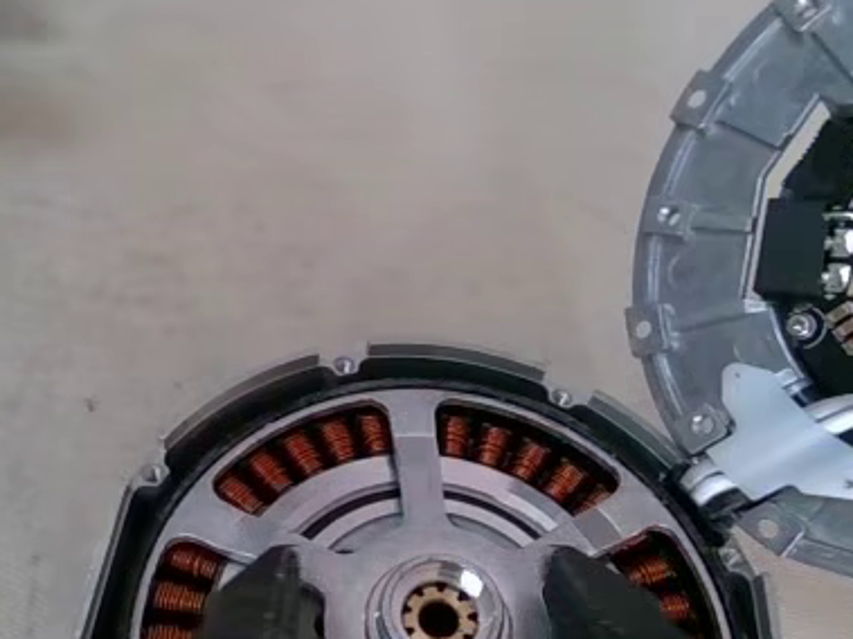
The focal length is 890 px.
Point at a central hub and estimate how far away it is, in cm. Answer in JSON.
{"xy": [437, 633], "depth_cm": 10.0}
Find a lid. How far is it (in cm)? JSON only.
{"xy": [842, 313], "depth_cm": 10.7}
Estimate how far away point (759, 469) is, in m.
0.108
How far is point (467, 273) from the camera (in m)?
0.186
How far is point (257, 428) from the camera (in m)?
0.108
